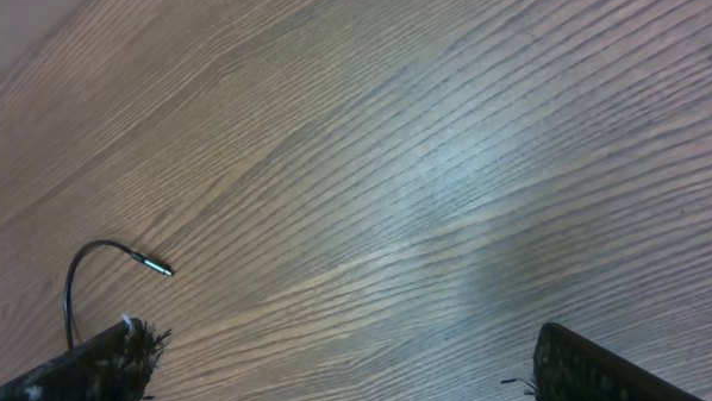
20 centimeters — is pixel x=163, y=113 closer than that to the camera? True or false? false
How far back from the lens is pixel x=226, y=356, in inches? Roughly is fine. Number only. 14
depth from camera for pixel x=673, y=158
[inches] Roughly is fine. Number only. 10
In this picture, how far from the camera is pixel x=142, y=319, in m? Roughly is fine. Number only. 0.38
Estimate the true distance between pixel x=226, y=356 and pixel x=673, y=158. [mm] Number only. 378
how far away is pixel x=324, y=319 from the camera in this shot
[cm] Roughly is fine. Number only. 32
